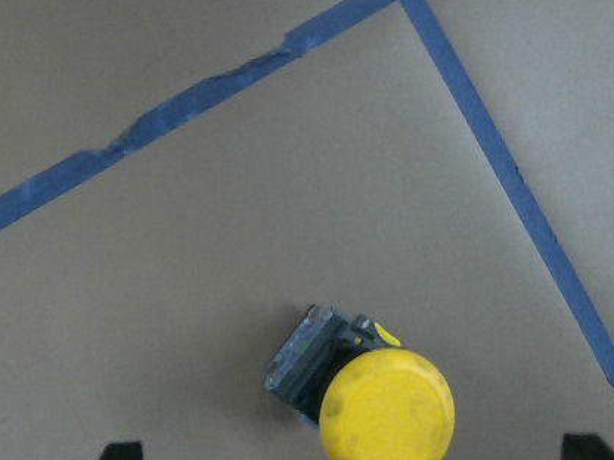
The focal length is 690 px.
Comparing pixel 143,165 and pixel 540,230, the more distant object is pixel 540,230.
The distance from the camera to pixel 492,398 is twenty-eight centimetres.
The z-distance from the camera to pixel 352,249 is twenty-six centimetres.
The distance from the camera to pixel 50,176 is twenty-three centimetres.
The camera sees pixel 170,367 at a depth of twenty-five centimetres.
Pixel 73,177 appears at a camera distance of twenty-three centimetres.
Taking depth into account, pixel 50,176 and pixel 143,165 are three centimetres apart.
